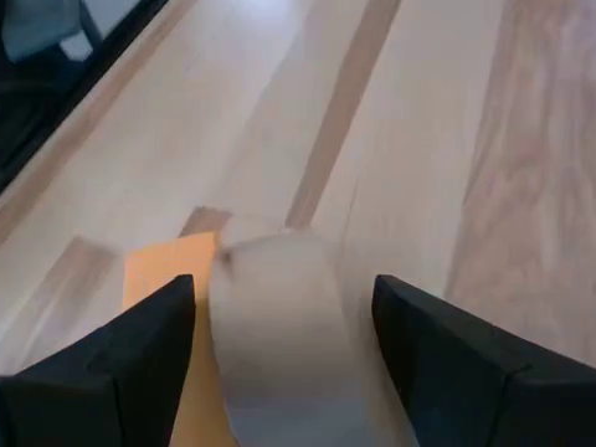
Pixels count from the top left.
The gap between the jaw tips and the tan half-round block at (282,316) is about 13 millimeters.
